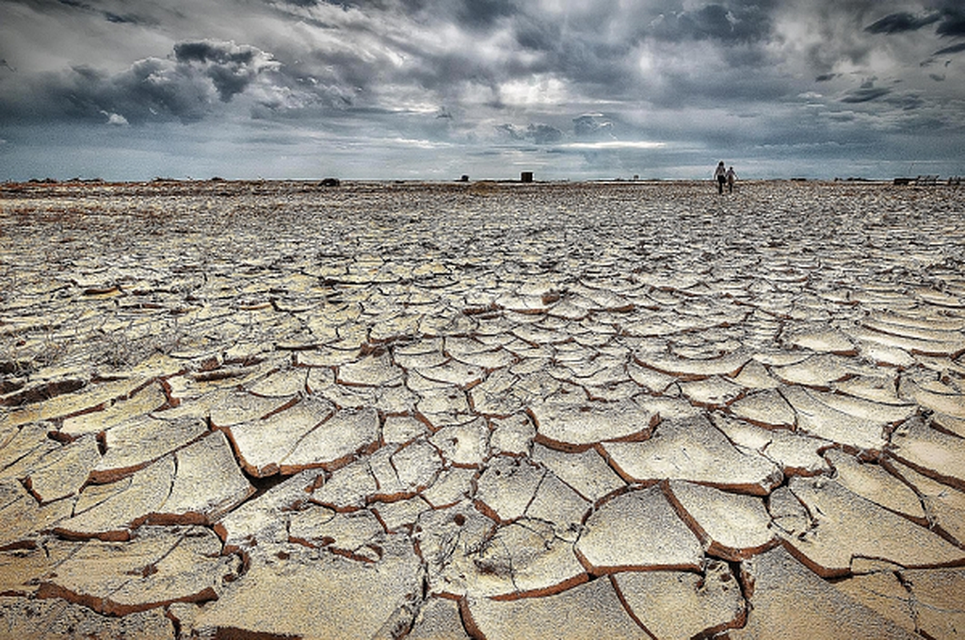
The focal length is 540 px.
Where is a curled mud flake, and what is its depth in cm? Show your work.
Position in the image: (140, 578)
Endpoints: (40, 587), (229, 560)
Apparent size = √((229 - 40)² + (587 - 560)²) = 191 px
Actual size ≈ 33.0 cm
Distance from the camera = focal length × actual size / apparent size = 540 × 33.0 / 191 = 93.3 cm
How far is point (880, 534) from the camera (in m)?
0.975
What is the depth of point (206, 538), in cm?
101.6
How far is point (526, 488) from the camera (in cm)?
112.9
